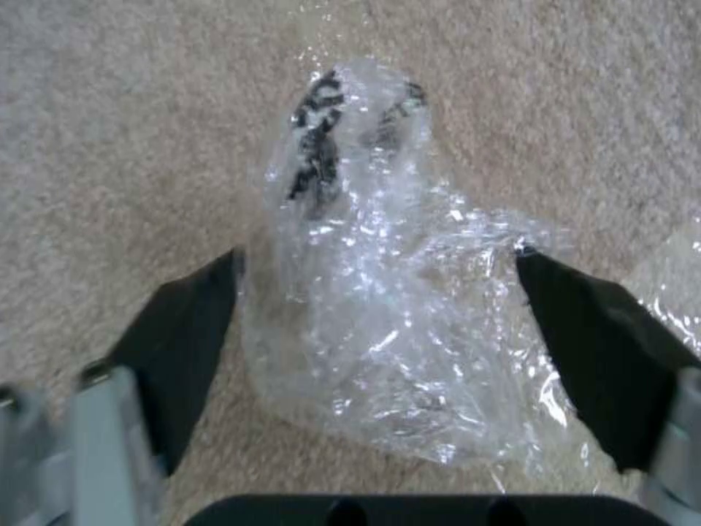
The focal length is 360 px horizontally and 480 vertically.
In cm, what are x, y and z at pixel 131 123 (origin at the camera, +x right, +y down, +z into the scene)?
(-9.7, -4.7, 15.7)

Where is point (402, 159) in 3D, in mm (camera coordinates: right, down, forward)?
(23, -35, 160)

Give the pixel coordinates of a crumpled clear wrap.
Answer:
(380, 292)

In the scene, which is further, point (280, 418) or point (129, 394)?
point (280, 418)

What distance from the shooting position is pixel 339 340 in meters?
0.145

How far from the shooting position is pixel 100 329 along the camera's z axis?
5.52 inches

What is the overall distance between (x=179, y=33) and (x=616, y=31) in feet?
0.755

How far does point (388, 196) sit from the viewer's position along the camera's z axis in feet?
0.512

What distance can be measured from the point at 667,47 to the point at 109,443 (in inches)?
10.98

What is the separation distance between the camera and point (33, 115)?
0.153 metres

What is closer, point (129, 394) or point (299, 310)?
point (129, 394)

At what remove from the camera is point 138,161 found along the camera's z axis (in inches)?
6.09

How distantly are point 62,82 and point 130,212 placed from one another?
0.184 ft

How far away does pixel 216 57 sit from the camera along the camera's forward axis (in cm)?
16.8

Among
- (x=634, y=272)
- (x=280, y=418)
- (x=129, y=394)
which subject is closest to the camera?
(x=129, y=394)

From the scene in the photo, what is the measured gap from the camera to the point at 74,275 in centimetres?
14.3

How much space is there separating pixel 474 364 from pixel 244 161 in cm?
12.0

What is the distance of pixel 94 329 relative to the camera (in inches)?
5.51
